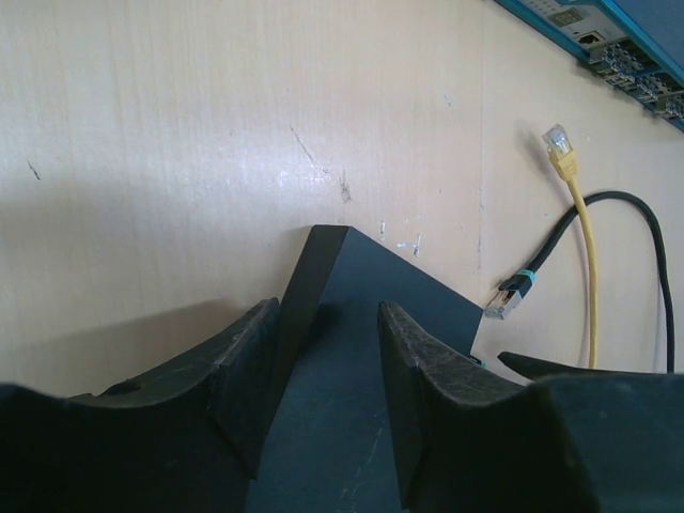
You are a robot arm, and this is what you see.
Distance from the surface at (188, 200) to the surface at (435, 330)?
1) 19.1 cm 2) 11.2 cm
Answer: 2
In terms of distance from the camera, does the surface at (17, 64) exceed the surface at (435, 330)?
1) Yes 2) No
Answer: 2
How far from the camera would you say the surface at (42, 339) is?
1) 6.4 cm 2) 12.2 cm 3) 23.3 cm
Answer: 2
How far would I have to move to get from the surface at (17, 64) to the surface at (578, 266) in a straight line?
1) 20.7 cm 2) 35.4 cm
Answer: 2
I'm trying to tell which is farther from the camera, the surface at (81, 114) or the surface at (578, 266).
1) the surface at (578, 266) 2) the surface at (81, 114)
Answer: 1
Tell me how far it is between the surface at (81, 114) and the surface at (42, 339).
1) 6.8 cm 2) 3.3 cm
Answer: 1
